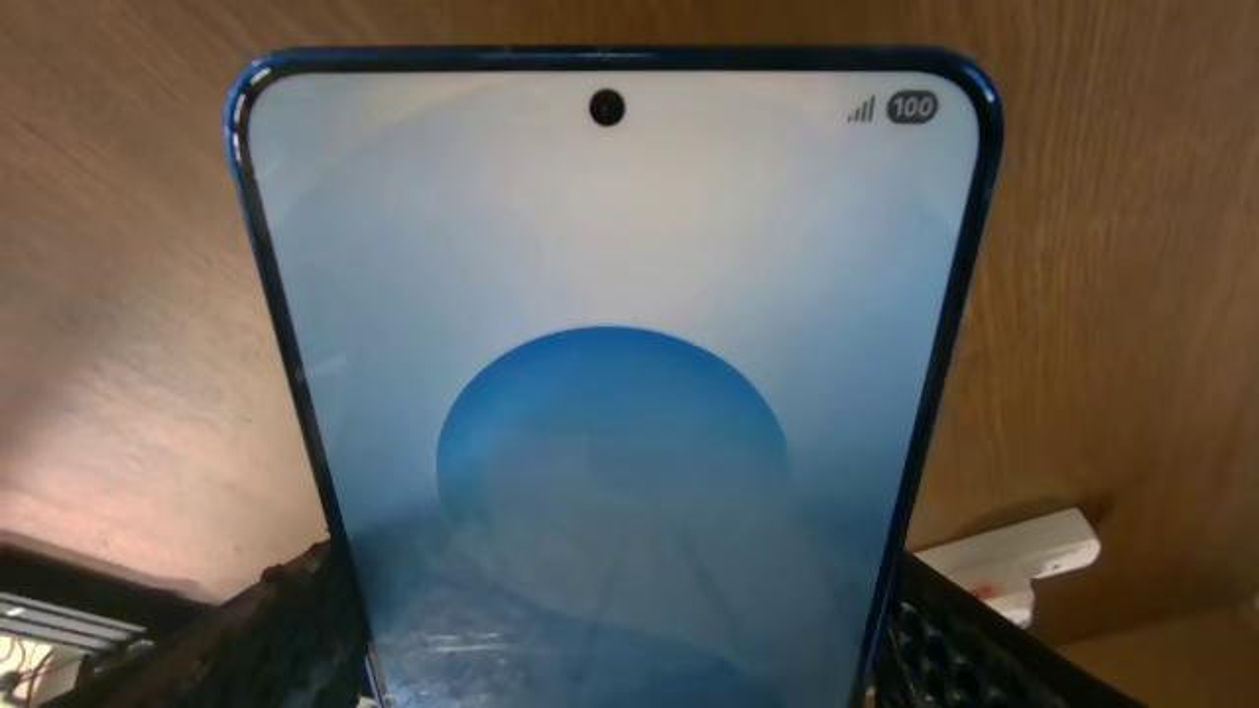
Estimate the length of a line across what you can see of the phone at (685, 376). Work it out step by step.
True size: about 7.4 cm
Endpoints: (290, 376), (943, 376)
Apparent size = 943 - 290 = 653 px
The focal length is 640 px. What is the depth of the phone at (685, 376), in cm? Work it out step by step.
Distance = focal length * true size / apparent size = 640 * 7.4 / 653 = 7.3 cm
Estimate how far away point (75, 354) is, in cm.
24.0
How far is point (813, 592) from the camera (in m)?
0.086
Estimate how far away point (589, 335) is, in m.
0.070
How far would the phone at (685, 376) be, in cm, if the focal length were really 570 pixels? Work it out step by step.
Distance = focal length * true size / apparent size = 570 * 7.4 / 653 = 6.5 cm
